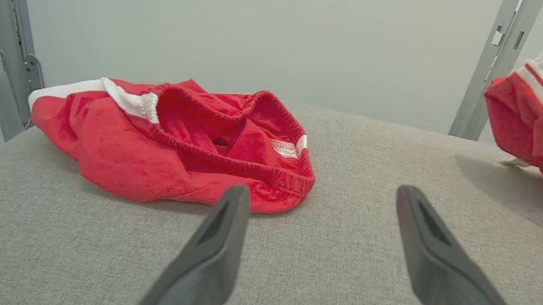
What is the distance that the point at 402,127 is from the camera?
505 millimetres

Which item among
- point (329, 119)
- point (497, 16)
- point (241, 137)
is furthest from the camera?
point (497, 16)

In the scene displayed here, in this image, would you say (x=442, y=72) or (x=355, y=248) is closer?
(x=355, y=248)

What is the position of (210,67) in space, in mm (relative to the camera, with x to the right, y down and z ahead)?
(-132, -189, 847)

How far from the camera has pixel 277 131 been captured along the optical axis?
374 mm

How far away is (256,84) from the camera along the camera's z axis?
84.1 centimetres

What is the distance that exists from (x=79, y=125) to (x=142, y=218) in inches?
3.97

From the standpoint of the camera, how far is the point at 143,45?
85.2 cm

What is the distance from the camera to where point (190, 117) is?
0.328m

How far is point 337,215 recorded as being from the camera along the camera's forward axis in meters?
0.300

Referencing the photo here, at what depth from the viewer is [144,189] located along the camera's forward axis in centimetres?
28.3

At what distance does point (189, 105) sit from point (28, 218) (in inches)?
5.65

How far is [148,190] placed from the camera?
0.282 meters

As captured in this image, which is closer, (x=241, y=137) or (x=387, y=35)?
(x=241, y=137)

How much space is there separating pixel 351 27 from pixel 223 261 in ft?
2.468

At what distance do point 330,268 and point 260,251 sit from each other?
0.170 feet

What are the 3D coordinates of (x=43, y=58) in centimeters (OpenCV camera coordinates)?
(-52.3, -21.7, 90.5)

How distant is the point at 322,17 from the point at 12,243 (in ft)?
2.189

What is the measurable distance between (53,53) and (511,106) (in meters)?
0.935

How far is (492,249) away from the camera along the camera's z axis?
0.936 ft

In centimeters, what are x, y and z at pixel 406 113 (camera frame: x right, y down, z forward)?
(30.7, -8.9, 81.3)

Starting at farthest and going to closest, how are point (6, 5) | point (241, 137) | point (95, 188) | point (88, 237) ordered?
1. point (6, 5)
2. point (241, 137)
3. point (95, 188)
4. point (88, 237)

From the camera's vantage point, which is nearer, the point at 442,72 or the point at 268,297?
the point at 268,297
